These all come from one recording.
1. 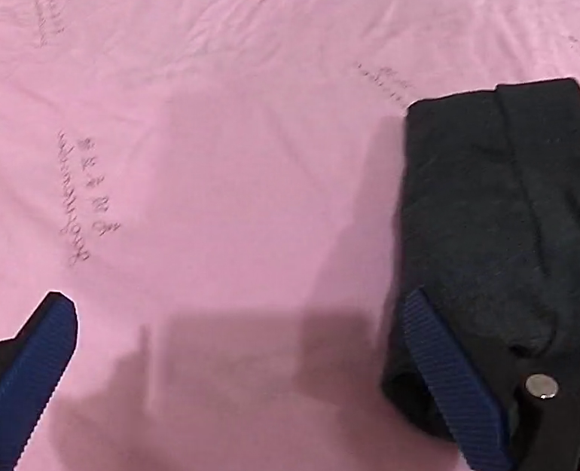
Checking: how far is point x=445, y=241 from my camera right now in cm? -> 19.4 cm
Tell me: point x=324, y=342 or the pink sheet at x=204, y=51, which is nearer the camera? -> point x=324, y=342
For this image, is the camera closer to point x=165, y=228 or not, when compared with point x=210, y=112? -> yes
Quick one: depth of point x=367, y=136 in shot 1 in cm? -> 27.0 cm
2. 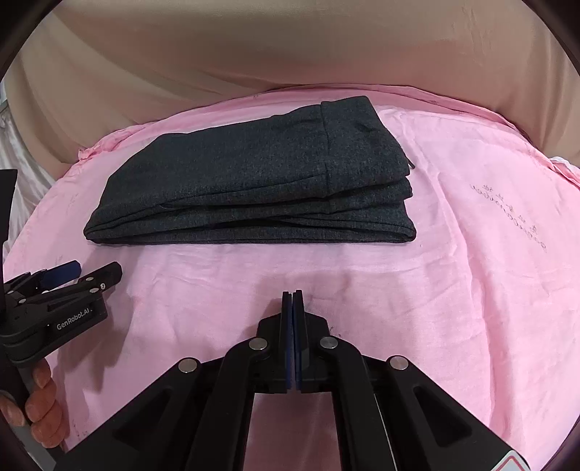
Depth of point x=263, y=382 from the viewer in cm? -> 6.5 cm
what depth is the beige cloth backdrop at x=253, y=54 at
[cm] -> 22.4 cm
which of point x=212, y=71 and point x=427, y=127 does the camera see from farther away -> point x=212, y=71
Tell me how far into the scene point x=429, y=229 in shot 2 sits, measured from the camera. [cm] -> 12.8 cm
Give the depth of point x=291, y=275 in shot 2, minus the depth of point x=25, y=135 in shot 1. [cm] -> -15.2 cm
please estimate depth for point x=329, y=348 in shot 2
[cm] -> 7.3 cm
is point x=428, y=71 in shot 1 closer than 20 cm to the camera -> no
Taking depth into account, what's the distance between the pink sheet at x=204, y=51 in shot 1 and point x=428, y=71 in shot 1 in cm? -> 16.6 cm
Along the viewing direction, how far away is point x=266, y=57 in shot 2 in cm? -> 23.1 cm
